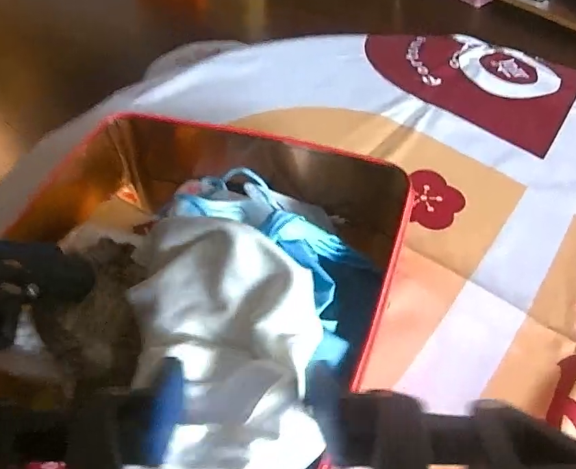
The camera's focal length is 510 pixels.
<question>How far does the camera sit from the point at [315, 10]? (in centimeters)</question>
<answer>About 164 centimetres</answer>
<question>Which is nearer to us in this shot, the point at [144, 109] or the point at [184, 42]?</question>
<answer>The point at [144, 109]</answer>
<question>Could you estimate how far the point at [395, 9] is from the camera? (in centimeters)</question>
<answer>About 164 centimetres</answer>
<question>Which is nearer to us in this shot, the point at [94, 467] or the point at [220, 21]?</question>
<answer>The point at [94, 467]</answer>
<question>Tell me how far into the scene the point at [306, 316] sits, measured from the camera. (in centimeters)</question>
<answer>About 17 centimetres</answer>
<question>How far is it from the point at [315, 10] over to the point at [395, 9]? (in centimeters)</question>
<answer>About 28 centimetres</answer>
